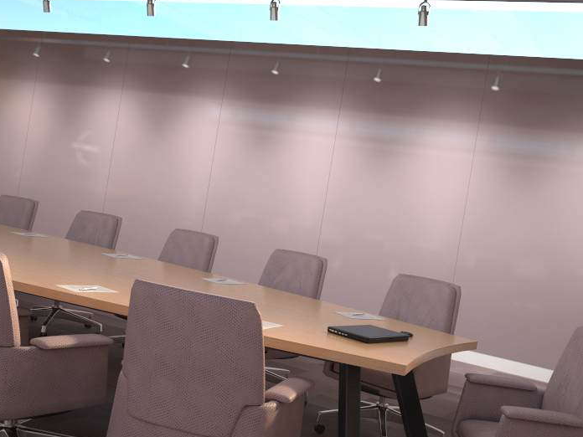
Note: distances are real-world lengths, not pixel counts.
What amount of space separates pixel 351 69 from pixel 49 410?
18.9ft

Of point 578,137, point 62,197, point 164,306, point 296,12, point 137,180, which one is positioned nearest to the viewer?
point 164,306

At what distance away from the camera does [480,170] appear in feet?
23.7

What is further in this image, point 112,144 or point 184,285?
point 112,144

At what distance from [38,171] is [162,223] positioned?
7.38 feet

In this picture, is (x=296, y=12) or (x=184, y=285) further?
(x=296, y=12)

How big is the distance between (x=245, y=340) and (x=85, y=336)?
90 cm

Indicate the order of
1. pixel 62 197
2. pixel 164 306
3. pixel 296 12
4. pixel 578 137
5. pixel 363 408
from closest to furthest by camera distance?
pixel 164 306 < pixel 363 408 < pixel 578 137 < pixel 296 12 < pixel 62 197

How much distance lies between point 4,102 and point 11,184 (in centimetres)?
117

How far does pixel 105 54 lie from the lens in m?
9.75

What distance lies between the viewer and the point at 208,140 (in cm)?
887

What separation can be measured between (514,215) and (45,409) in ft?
17.0

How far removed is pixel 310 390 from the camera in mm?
5227

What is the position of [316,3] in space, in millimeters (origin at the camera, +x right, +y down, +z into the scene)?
(289, -2498, 8625)

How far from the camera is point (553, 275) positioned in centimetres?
681

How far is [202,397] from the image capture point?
8.22 ft

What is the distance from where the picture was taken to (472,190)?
7243 mm

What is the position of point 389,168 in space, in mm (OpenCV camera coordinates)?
(1018, -520, 7697)

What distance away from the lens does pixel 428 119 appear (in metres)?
7.51

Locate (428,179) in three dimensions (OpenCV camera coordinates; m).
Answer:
(1.39, -0.40, 7.47)

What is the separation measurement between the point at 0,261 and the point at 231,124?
6071 mm

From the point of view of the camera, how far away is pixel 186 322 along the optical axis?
2.48 metres

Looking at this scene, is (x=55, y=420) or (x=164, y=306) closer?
(x=164, y=306)
